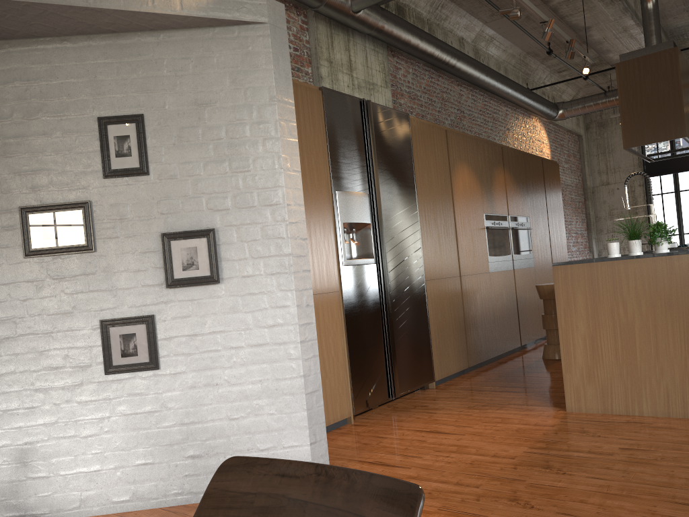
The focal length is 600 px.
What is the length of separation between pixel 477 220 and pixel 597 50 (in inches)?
175

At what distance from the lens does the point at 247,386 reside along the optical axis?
3.74 metres

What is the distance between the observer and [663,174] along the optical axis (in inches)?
570

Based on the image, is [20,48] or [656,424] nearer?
[20,48]

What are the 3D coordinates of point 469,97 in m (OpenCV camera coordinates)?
(2.12, -3.05, 10.11)

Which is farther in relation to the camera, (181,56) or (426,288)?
(426,288)

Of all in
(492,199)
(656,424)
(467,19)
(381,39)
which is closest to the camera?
(656,424)

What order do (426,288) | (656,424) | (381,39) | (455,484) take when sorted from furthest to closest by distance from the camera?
(381,39) > (426,288) > (656,424) > (455,484)

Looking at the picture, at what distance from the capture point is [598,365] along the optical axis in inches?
191

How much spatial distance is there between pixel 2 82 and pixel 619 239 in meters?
14.8

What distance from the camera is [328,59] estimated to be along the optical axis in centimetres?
681

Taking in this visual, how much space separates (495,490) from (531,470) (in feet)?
1.32

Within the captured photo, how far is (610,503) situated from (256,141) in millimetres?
2886

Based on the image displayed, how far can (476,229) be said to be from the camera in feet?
25.4

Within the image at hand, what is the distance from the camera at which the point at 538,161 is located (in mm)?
9935

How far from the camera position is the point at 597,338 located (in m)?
4.85

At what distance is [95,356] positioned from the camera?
3669 mm

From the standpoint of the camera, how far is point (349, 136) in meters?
5.61

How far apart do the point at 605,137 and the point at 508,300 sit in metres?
9.07

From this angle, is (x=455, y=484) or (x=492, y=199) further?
(x=492, y=199)

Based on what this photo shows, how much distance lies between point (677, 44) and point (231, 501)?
522 inches

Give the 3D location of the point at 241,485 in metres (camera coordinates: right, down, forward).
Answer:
(-0.30, 0.61, 1.74)

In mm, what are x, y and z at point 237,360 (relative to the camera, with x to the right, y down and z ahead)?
(-668, 518, 3736)
